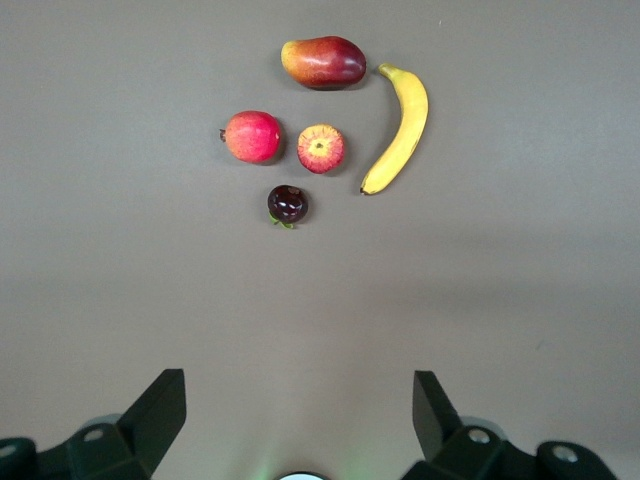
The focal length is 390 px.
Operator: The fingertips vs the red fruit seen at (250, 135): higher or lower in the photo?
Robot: Lower.
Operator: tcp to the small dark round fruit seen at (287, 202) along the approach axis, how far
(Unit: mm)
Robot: 415 millimetres.
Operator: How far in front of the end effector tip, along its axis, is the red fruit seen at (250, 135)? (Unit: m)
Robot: 0.394 metres.
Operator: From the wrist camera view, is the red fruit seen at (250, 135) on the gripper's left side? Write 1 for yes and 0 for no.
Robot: 1
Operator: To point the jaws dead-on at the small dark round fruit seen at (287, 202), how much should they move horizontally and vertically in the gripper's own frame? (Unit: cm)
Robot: 4.3 centimetres to the left, 8.8 centimetres up.
